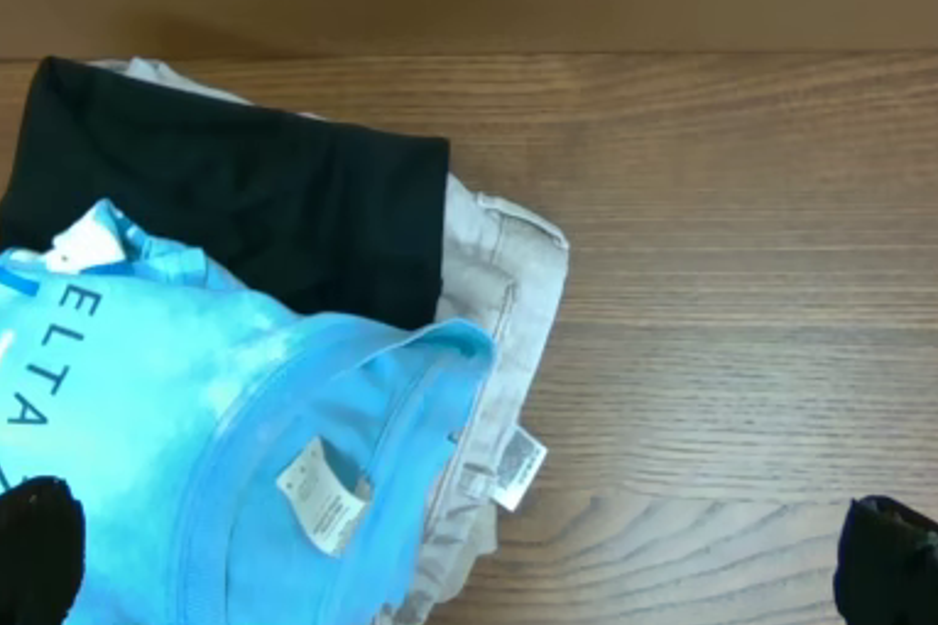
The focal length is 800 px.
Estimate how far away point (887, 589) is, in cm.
8.5
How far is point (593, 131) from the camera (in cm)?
47.0
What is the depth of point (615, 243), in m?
0.449
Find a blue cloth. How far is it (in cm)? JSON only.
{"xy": [123, 376], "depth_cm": 28.9}
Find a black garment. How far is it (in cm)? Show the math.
Pixel: (307, 199)
Edges: (17, 154), (440, 235)
Apparent size = √((440 - 17)² + (235 - 154)²) = 431 px
Actual size ≈ 18.7 cm
Distance = focal length · actual size / apparent size = 800 · 18.7 / 431 = 34.7 cm
